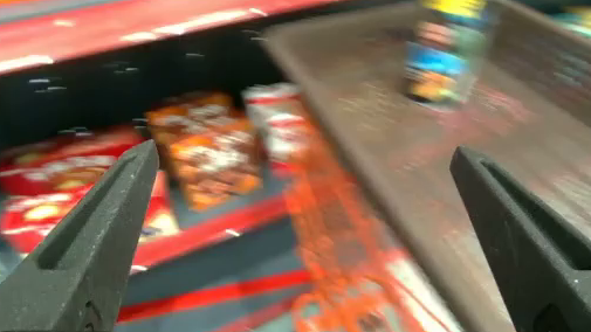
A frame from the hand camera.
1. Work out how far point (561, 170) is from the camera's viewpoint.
The depth is 0.422 m.
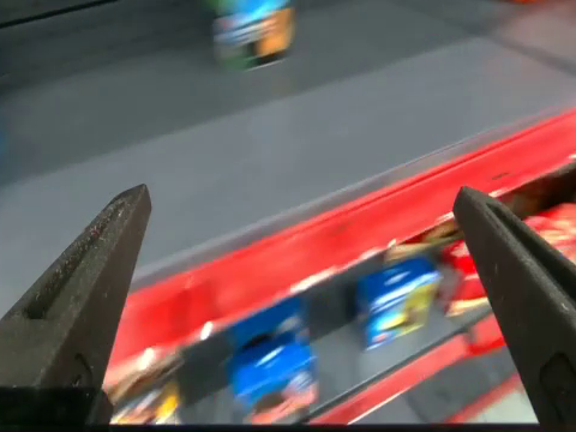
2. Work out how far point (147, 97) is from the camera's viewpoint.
The depth is 0.316 m.
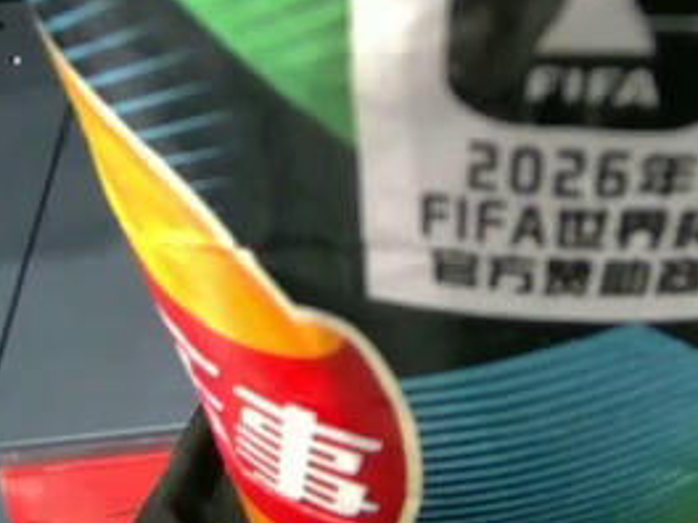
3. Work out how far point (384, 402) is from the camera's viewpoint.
The depth is 0.054 m.
